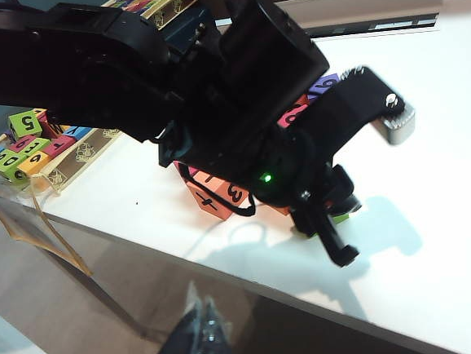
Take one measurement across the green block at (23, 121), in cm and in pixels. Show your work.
True span ≈ 5.3 cm
Opposite edges: (21, 112), (27, 134)
Apparent span = √((27 - 21)² + (134 - 112)²) = 23 px
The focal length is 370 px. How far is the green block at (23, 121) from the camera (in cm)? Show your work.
Depth = focal length · true span / apparent span = 370 · 5.3 / 23 = 85.3 cm
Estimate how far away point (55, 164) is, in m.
0.665
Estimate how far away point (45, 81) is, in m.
0.208
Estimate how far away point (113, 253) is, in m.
1.587
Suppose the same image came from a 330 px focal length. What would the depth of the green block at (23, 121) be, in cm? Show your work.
Depth = focal length · true span / apparent span = 330 · 5.3 / 23 = 76.0 cm
